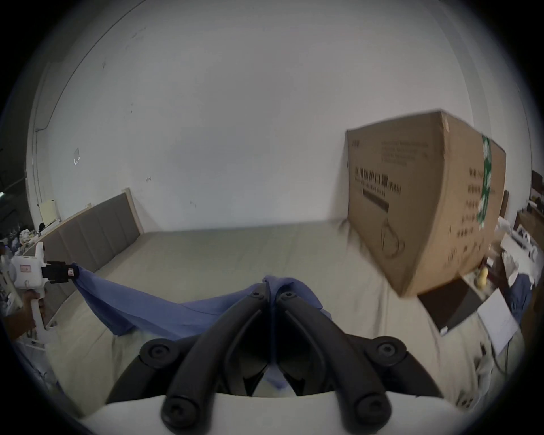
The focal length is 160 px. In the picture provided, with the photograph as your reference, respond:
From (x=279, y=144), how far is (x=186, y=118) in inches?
19.93

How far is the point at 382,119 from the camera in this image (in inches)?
22.65

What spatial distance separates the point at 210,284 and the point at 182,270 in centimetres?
16.4

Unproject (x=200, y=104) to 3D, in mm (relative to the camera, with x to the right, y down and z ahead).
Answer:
(-351, -559, 621)

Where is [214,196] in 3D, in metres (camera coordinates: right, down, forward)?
(-0.301, -0.110, 0.807)

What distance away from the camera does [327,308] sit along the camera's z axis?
1.123ft

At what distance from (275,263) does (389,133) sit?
20.51 inches

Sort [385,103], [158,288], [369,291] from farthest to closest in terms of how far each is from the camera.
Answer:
1. [385,103]
2. [158,288]
3. [369,291]

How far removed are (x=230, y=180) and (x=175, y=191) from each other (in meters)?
0.34

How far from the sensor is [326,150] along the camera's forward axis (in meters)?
0.68

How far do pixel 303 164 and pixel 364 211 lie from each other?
0.35 metres

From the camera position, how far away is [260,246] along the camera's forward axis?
2.153 feet

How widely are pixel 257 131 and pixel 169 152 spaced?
500 millimetres

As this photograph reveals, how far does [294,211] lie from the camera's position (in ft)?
2.66

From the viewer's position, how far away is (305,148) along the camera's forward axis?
686mm

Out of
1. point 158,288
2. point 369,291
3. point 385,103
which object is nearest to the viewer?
point 369,291

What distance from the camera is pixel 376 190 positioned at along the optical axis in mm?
408

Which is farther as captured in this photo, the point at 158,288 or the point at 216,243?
the point at 216,243

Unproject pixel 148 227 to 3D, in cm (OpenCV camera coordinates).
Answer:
(-87.2, 7.0, 92.3)

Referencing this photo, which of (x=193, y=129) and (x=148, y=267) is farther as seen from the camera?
(x=193, y=129)

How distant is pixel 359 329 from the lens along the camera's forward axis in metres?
0.27

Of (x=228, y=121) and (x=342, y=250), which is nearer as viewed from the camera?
(x=342, y=250)

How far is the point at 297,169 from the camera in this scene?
72.9 cm
